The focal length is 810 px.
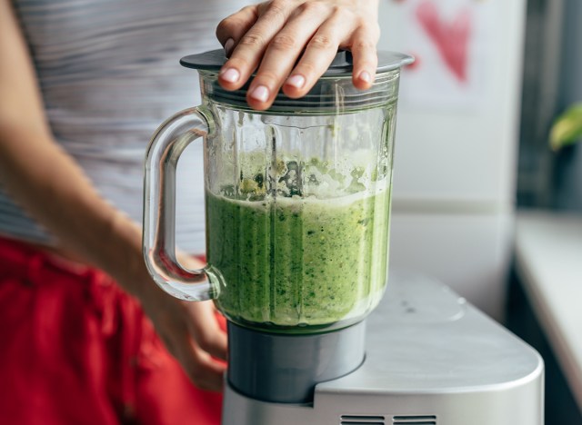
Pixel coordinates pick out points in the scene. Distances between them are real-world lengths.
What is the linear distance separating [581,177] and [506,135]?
1.01 ft

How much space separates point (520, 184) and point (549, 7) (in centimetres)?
46

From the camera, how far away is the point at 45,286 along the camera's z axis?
0.96 meters

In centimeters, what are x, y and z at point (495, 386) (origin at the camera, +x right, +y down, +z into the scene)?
(16, 13, 63)

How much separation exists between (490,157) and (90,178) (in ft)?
3.69

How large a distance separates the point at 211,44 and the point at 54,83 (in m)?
0.21

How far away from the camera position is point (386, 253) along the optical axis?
63 cm

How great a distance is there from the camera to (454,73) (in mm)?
1795

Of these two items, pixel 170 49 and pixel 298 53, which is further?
pixel 170 49

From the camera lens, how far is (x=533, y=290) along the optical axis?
1.55m

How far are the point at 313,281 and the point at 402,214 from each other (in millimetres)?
1357

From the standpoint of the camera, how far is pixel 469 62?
179 cm

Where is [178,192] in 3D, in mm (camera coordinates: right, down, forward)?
(-132, -23, 956)

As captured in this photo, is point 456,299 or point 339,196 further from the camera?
point 456,299

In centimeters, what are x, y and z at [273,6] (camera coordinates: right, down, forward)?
(-1, -15, 59)

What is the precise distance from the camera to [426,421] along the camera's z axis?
63cm

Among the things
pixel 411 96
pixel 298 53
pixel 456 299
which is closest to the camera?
pixel 298 53

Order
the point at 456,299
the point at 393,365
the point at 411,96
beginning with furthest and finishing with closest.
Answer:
the point at 411,96 → the point at 456,299 → the point at 393,365

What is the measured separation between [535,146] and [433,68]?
1.56 ft

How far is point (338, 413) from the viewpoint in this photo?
0.63 metres

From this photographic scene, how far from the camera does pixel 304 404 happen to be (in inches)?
24.8

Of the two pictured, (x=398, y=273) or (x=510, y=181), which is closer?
(x=398, y=273)

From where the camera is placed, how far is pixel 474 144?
1.85m
